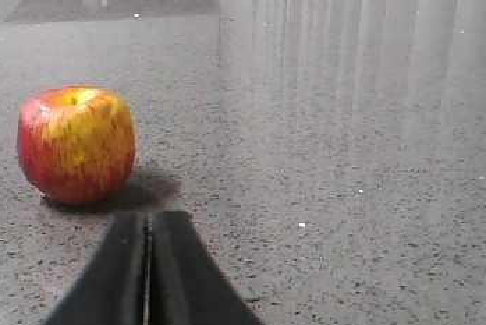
- Would the apple at column 75, row 142 go between two walls 0.05 m apart?
- No
- For this image, determine the depth of the grey speckled table at column 375, row 197.
- 0.414 m
